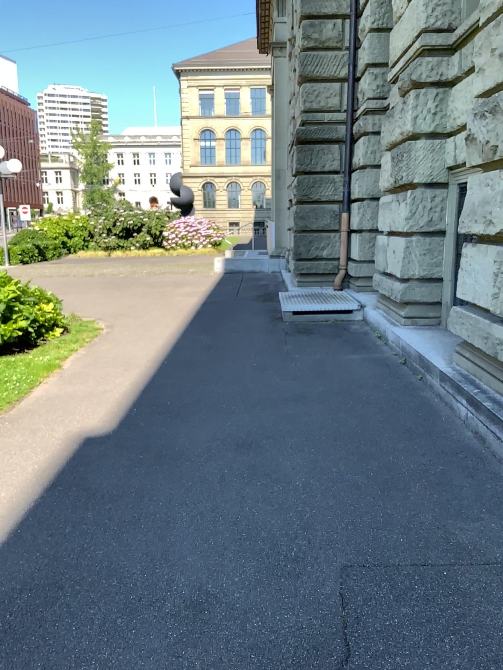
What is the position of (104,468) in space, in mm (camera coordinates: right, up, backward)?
(-872, -844, -3355)

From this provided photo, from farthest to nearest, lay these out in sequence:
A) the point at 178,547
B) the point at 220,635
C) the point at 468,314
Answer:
1. the point at 468,314
2. the point at 178,547
3. the point at 220,635

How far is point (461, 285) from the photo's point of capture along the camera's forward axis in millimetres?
4535

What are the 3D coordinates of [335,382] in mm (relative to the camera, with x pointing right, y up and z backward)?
(730, -469, -4820)

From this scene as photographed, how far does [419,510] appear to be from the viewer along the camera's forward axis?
9.25 feet

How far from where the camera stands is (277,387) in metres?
4.74

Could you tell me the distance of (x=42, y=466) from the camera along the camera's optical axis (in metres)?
3.37

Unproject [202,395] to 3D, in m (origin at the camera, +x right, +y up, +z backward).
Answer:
(-0.40, -0.56, -4.61)

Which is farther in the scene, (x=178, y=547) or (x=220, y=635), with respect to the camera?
(x=178, y=547)

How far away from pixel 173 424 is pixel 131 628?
79.0 inches

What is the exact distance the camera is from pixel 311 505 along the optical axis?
2895 millimetres

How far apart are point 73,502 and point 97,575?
2.21 feet

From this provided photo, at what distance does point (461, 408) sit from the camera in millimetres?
4078

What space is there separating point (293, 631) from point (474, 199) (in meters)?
3.37

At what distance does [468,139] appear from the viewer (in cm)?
422

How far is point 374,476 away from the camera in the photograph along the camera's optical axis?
10.5 feet

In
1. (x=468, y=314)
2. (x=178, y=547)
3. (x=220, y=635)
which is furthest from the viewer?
(x=468, y=314)

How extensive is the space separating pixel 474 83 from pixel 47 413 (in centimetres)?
405

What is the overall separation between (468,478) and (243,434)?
1.45 metres

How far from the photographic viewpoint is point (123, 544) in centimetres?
258

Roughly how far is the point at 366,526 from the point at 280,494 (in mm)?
512

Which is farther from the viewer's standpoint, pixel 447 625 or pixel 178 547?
pixel 178 547
